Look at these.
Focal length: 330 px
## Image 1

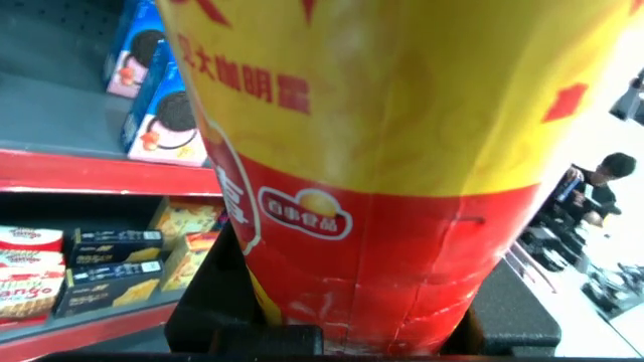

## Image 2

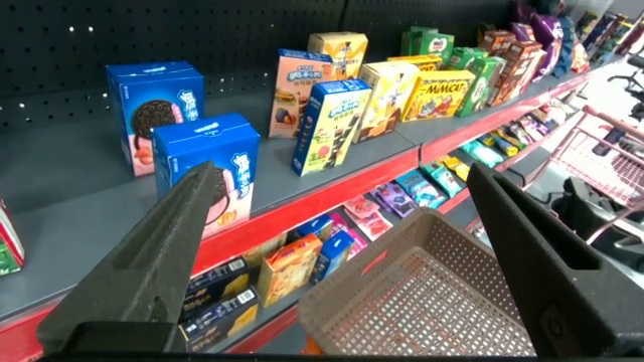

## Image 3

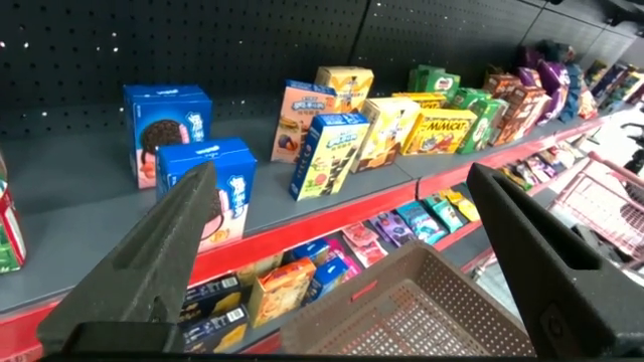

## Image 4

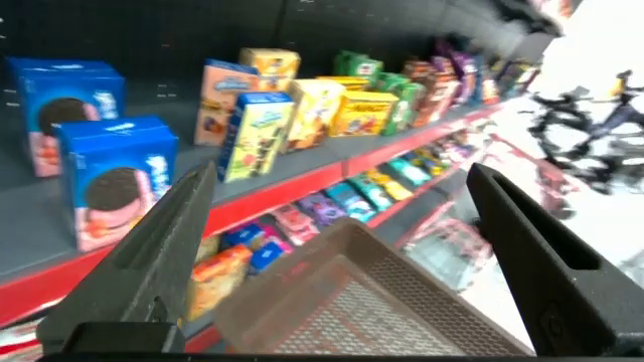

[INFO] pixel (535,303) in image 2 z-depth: 3.4 inches
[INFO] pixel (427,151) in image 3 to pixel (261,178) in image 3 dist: 17.5 inches
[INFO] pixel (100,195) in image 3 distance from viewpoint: 18.2 inches
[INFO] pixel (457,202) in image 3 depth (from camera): 57.4 inches
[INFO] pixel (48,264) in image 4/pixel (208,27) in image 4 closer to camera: Pixel (48,264) in image 4
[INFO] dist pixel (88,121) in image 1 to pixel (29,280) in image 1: 12.8 inches
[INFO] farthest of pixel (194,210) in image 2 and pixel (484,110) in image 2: Pixel (484,110) in image 2
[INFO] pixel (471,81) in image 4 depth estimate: 56.8 inches
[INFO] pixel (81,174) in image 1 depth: 14.6 inches
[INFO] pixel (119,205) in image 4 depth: 14.4 inches
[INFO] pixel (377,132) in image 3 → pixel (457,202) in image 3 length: 39.2 inches
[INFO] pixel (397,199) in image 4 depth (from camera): 59.6 inches
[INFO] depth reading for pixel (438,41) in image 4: 54.8 inches
